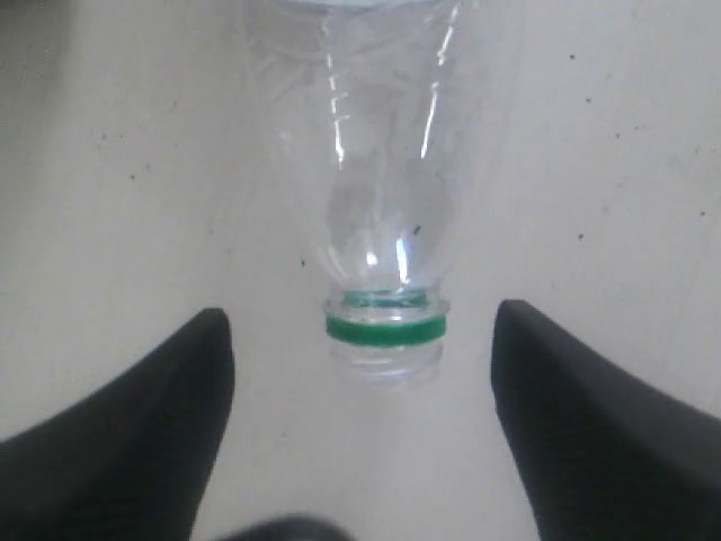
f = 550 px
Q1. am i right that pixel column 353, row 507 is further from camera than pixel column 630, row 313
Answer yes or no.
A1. Yes.

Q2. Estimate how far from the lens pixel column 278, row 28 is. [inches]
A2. 6.1

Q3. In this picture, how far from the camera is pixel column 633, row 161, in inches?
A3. 5.4

